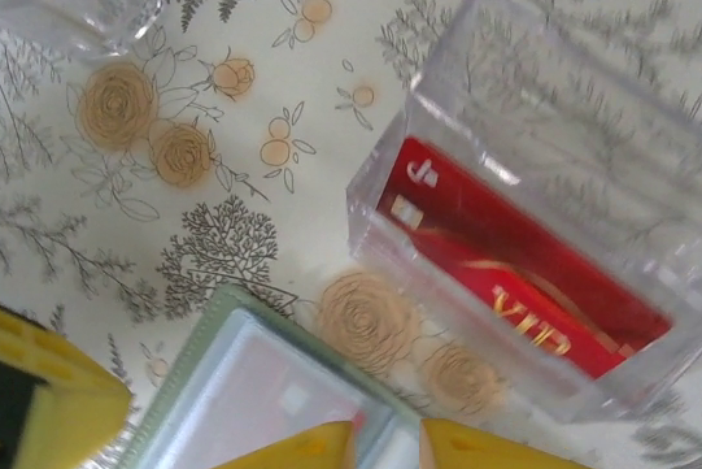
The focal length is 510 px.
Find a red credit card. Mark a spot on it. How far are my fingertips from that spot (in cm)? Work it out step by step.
Where the fingertips would meet: at (387, 444), depth ≈ 9.3 cm
Red credit card: at (557, 298), depth ≈ 14.7 cm
Forward = object depth - fingertip depth = 14.7 - 9.3 = 5.4 cm
Right of the fingertips ≈ 5.0 cm
Down from the fingertips ≈ -2.2 cm
Distance = sqrt(forward^2 + right^2 + down^2) = sqrt(5.4^2 + 5.0^2 + (-2.2)^2) = 7.7 cm
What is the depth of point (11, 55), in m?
0.238
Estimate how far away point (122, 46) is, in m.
0.223
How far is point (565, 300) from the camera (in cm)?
14.6
